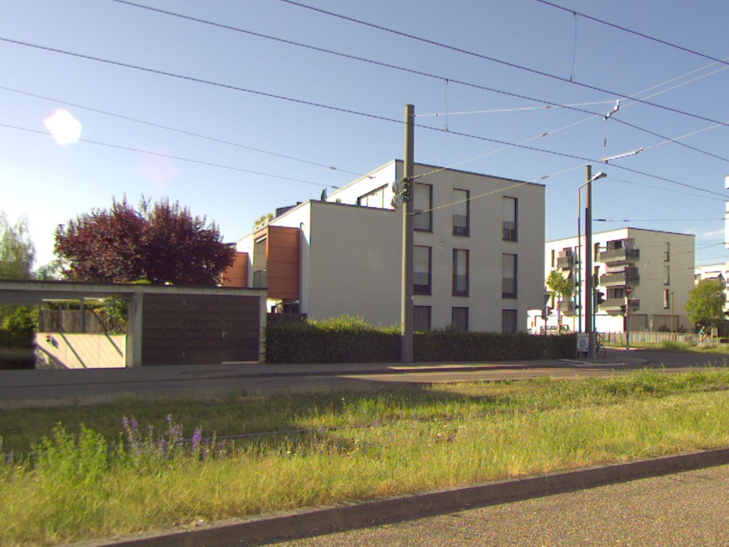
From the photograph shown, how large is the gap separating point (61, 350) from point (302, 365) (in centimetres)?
1457

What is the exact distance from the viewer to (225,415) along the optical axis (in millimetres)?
9238

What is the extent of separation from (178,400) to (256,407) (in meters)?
1.97

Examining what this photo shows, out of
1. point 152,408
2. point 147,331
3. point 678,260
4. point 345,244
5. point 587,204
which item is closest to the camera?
point 152,408

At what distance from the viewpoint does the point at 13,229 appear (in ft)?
180

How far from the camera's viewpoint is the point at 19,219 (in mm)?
55738

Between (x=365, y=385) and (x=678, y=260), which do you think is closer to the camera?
(x=365, y=385)

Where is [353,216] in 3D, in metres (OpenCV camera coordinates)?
(-0.44, -2.45, 28.35)

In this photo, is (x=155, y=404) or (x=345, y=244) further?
(x=345, y=244)

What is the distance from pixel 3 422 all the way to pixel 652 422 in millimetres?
8587

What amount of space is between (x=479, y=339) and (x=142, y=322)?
13.4m

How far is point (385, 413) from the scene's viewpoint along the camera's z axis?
32.2 feet

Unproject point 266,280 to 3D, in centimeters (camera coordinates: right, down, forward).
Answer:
(-427, 31, 2767)

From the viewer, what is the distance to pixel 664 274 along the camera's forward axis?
7552 cm

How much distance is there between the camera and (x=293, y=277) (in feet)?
92.3

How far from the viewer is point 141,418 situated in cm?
908

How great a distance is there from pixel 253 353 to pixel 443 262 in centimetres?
1181

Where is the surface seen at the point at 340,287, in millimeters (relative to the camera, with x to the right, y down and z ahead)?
(-1043, 607, 27814)

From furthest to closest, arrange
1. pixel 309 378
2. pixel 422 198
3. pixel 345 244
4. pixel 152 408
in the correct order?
1. pixel 422 198
2. pixel 345 244
3. pixel 309 378
4. pixel 152 408

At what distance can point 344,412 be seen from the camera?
31.3 ft

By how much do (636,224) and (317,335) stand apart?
6239cm

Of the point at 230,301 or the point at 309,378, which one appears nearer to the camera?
the point at 309,378

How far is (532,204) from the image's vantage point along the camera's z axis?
3335cm
